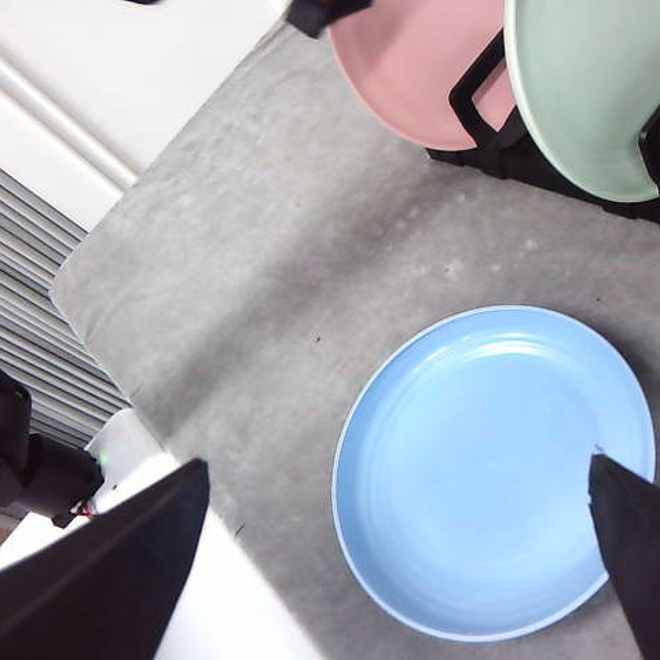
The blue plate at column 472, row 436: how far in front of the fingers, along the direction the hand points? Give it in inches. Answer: 9.1 inches
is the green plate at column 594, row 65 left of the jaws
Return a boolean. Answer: false
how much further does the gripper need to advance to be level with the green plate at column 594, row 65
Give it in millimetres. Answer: 298 millimetres
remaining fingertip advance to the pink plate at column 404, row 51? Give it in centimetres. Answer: 43.3 centimetres
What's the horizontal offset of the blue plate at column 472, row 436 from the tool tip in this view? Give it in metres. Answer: right by 0.045 metres
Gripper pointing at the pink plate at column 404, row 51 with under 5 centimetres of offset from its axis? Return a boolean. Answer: false
